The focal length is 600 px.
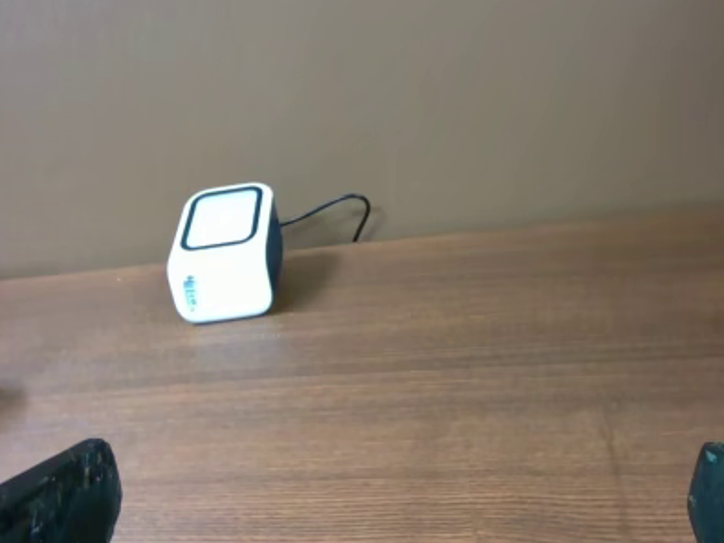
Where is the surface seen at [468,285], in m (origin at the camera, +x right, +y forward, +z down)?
(0.095, 0.522, 0.012)

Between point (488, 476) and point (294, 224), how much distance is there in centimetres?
40.2

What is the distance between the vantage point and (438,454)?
352 mm

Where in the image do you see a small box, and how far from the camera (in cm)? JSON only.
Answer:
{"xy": [222, 254], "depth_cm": 52.7}

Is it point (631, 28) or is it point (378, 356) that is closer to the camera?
point (378, 356)

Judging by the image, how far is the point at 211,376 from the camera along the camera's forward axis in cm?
47.0

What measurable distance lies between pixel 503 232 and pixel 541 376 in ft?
0.787

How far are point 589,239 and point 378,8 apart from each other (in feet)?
0.975

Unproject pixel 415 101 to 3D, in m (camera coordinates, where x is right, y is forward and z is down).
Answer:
(0.054, 0.583, -0.169)

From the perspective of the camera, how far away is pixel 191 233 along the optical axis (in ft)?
1.822

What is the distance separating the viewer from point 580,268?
0.512m

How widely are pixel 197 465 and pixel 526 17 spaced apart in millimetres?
461

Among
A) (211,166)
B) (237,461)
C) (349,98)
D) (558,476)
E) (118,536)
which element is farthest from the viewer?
(211,166)

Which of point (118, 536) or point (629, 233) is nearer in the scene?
point (118, 536)

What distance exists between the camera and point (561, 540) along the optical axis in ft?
0.938

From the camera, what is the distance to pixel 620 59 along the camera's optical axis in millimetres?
533

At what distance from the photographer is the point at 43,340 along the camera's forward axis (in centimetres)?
57.7

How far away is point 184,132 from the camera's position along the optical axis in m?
0.638
